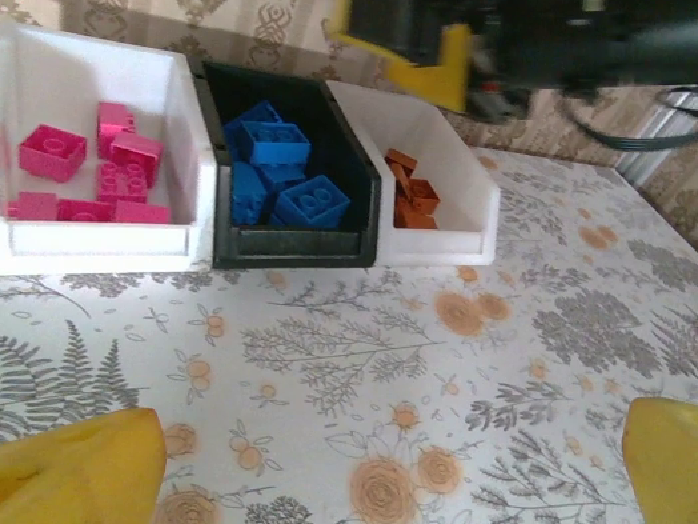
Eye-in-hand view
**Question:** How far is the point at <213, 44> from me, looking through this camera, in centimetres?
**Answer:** I'd say 49.1 centimetres.

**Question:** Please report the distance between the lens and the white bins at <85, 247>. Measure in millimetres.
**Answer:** 300 millimetres, roughly.

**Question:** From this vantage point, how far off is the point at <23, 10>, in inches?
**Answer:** 16.8 inches, roughly.

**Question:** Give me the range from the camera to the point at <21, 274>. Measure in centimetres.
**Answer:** The point at <21, 274> sits about 28.9 centimetres away.

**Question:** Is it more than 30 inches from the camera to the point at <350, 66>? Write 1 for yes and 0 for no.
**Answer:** 0

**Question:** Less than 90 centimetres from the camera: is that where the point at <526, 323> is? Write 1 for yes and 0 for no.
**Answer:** 1

